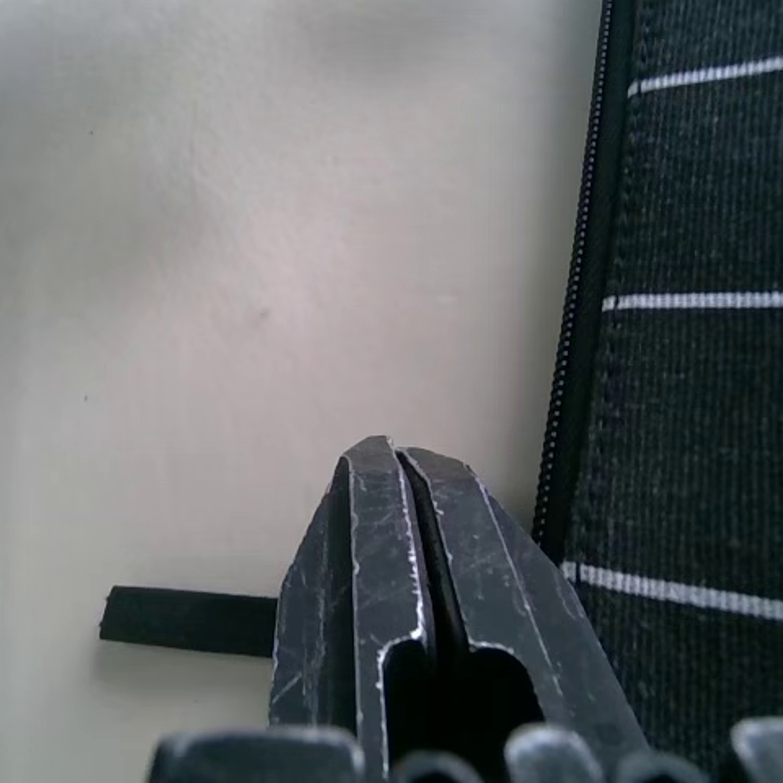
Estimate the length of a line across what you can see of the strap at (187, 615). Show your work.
Actual size ≈ 1.1 cm
Opposite edges: (185, 650), (190, 590)
Size in pixels = √((190 - 185)² + (650 - 590)²) = 60 px
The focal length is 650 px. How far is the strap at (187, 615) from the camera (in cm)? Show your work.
Depth = focal length · actual size / size in pixels = 650 · 1.1 / 60 = 11.9 cm
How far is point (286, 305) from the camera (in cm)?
14.8
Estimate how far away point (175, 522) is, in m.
0.14
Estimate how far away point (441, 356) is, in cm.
12.9
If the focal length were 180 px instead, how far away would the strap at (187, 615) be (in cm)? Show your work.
Depth = focal length · actual size / size in pixels = 180 · 1.1 / 60 = 3.3 cm
